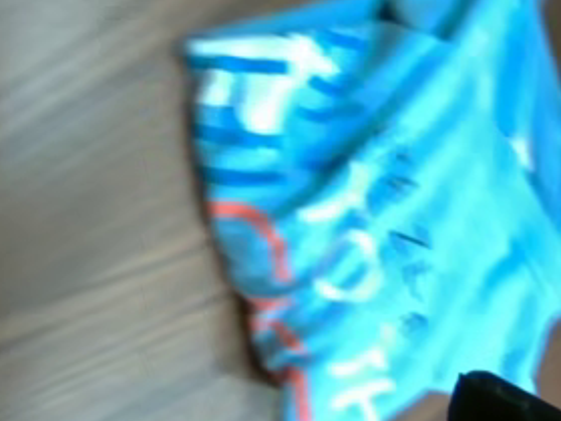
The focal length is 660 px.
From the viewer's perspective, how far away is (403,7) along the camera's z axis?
341 mm

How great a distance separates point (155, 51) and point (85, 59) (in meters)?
0.036

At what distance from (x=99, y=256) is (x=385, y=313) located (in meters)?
0.141

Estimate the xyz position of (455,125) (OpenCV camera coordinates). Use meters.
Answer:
(0.082, -0.041, 0.337)

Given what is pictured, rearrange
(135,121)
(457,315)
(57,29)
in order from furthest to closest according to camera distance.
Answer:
(457,315) → (135,121) → (57,29)

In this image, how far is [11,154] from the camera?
0.979 ft

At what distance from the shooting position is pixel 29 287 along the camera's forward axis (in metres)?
0.312

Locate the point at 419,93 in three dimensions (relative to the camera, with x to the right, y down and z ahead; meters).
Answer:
(0.063, -0.056, 0.325)

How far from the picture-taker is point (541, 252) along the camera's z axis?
37.5 cm

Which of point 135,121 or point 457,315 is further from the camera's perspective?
point 457,315

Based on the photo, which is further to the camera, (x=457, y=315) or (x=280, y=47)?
(x=457, y=315)

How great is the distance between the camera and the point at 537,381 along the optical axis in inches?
18.24

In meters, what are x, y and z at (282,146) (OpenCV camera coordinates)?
(0.000, -0.031, 0.316)

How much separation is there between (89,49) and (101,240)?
9.7 cm

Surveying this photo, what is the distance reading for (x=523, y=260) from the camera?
1.218 ft

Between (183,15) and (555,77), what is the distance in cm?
21.1

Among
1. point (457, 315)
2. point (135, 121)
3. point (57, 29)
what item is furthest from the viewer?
point (457, 315)

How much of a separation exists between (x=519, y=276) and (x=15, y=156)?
10.45 inches

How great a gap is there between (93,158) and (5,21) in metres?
0.079

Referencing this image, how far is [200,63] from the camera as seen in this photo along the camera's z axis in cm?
31.3

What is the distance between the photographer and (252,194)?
317 millimetres

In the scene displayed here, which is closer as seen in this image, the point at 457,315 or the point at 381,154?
the point at 381,154

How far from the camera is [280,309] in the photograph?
0.329 metres
